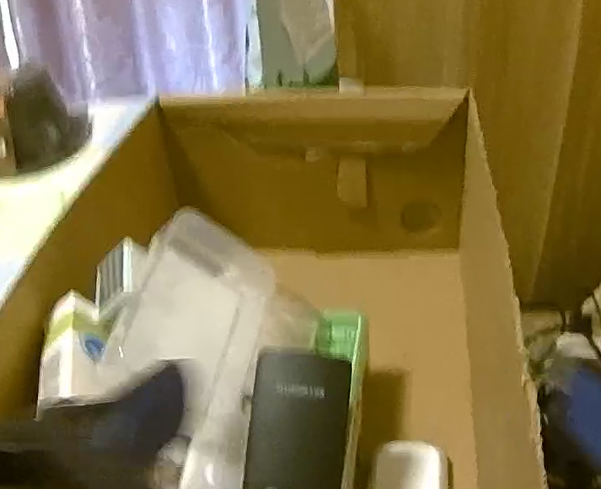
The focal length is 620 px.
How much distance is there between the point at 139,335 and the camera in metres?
0.252

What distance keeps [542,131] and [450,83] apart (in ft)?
0.491

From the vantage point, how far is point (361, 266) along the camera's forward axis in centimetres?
45.0

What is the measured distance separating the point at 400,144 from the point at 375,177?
0.101 ft

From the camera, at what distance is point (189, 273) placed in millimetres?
268

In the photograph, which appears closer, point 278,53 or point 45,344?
point 45,344

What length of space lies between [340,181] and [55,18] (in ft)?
4.569

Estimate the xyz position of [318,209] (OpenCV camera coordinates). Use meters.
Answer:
(0.012, -0.024, 0.441)

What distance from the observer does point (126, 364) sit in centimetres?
24.6

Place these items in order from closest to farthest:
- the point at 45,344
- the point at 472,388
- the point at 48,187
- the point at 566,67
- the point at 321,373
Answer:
the point at 321,373, the point at 45,344, the point at 472,388, the point at 48,187, the point at 566,67

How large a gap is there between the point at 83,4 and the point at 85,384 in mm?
1477

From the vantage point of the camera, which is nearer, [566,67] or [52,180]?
[52,180]

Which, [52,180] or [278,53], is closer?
[278,53]

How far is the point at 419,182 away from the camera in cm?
41.7

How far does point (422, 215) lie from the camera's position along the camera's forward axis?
0.435m

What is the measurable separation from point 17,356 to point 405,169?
0.882 feet

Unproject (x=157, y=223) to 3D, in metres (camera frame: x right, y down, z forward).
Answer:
(-0.097, -0.013, 0.417)

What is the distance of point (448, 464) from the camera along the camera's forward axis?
0.315 m

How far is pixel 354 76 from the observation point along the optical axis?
72.3 cm

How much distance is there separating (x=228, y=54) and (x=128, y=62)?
274mm

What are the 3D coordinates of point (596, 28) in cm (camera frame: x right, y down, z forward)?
(36.2, -26.8, 68.6)

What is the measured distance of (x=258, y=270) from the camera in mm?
282

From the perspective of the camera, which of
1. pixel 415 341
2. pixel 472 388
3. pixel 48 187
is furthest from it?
pixel 48 187
